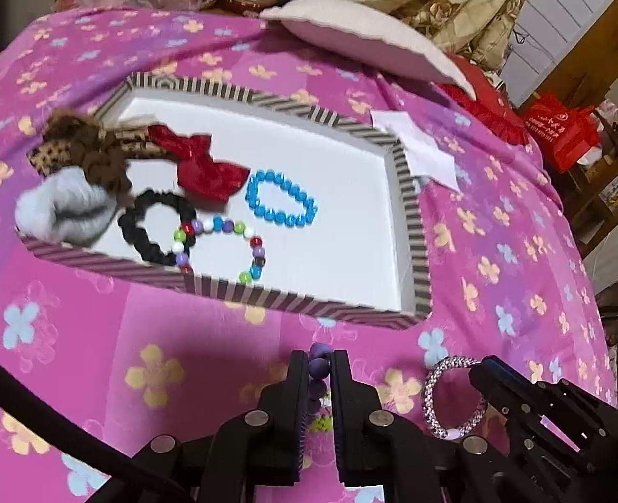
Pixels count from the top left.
From where the camera sits, does the spot at (139,413) lie nearer than the spot at (405,350)? Answer yes or no. Yes.
What's the z-distance of the spot at (203,330) from the camera? Roughly is fine. About 8 inches.
What is the direct line distance between the spot at (203,330) and the spot at (405,350)? Roughly is fine. About 6 inches.
In three-dimensional space, how far apart are the spot at (139,413) and the spot at (117,129)? Roughly is fine. About 9 inches.
Okay, how far behind the spot at (221,381) does the spot at (526,113) sit? Roughly is fine. About 34 inches.
Is the spot at (181,438) more remote from the camera than the spot at (117,129)? Answer yes or no. No.
Say how far the spot at (526,113) is from the spot at (181,438). Roughly is fine. About 63 inches.
